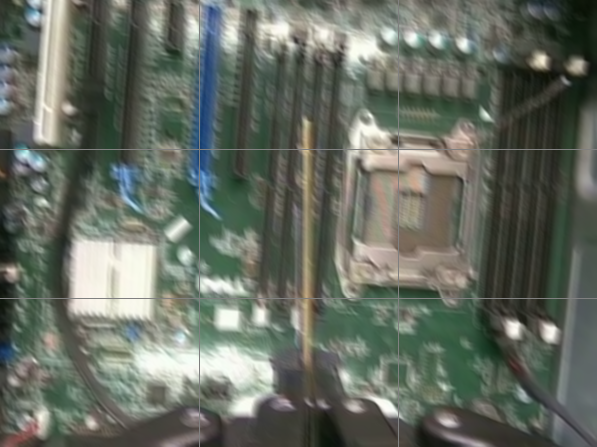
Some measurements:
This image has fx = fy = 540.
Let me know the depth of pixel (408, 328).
12.0 inches.
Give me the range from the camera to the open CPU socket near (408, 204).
11.7 inches.
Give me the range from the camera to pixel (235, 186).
11.5 inches.
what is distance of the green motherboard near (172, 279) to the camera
11.6 inches.
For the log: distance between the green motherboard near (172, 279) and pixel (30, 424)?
4.5 inches.
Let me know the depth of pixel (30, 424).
11.6 inches.
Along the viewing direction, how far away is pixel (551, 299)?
12.2 inches.
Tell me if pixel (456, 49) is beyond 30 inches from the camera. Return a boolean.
False
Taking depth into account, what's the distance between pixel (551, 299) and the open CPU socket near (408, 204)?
3.9 inches.
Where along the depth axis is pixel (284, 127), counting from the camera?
11.4 inches.
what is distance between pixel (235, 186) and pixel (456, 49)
5.6 inches.
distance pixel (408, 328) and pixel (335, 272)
2.1 inches.
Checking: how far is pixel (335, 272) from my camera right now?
11.8 inches.
